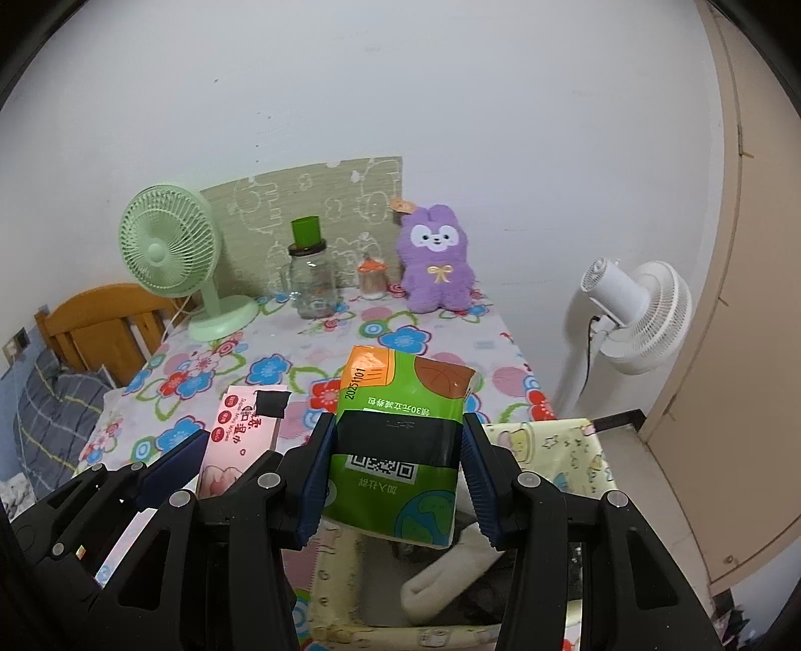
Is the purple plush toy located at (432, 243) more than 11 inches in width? No
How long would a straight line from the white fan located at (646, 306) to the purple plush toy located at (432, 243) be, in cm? 49.6 centimetres
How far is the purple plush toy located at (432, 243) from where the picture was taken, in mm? 545 millimetres
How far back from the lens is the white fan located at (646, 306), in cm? 51.4 centimetres
